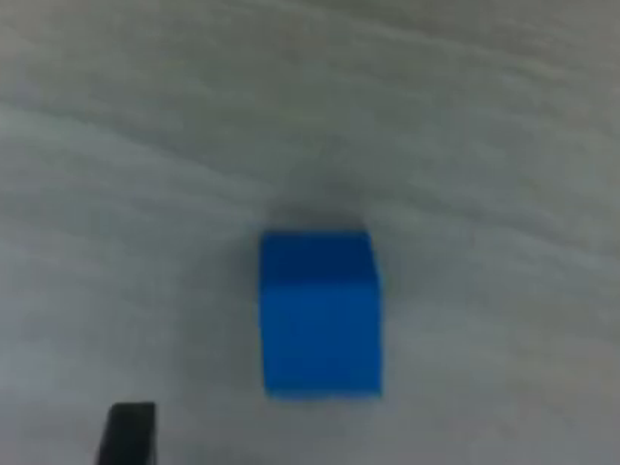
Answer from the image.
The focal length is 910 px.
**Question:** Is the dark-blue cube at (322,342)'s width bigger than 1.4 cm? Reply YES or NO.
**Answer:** YES

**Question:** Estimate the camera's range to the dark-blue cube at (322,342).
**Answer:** It's about 19 cm away.

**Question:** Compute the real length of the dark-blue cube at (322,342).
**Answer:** around 4 cm

